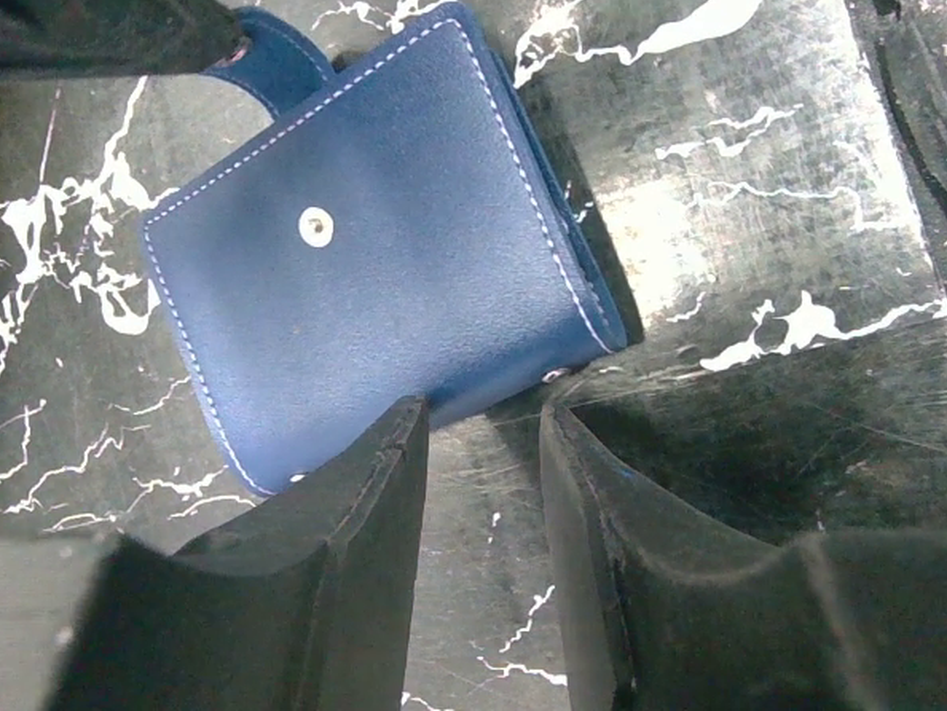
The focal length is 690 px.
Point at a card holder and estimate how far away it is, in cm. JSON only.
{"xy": [375, 268], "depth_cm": 14.9}
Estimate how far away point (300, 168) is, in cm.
15.3
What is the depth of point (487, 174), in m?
0.136
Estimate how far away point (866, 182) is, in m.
0.127
